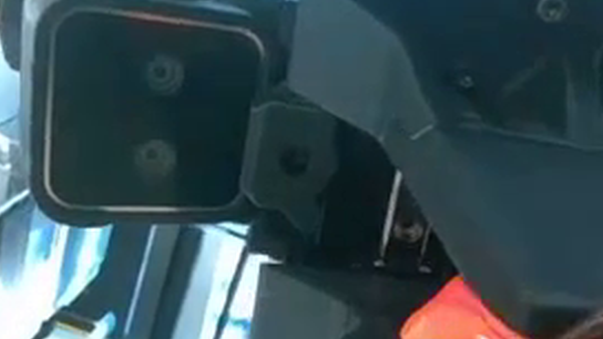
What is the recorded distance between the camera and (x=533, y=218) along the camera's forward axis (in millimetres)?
80

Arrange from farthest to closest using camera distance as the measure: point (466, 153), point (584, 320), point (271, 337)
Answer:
point (271, 337) → point (466, 153) → point (584, 320)

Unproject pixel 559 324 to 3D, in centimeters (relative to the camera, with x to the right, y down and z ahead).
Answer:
(2.5, 1.5, 6.6)

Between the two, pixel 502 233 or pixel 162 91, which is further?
pixel 162 91

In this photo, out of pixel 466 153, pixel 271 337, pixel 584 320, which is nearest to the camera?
pixel 584 320

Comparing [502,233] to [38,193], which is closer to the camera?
[502,233]

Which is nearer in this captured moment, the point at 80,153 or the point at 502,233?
the point at 502,233

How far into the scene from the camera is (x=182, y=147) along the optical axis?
6.01 inches

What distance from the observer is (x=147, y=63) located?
0.485 feet

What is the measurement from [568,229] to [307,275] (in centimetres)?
6.6

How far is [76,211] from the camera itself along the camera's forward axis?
150mm

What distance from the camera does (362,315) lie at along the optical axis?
0.397 feet

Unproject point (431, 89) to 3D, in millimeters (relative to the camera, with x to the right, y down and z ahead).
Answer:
(19, -11, 101)

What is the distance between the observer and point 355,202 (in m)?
0.150

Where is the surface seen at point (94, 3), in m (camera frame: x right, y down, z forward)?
(-0.037, -0.030, 0.143)

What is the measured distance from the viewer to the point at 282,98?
152mm

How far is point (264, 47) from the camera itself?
0.153 meters

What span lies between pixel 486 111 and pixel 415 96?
0.036ft

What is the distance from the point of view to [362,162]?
14.8cm

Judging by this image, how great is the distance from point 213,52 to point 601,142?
82mm

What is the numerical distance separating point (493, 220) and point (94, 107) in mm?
93

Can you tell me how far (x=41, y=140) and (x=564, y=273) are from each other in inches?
4.24
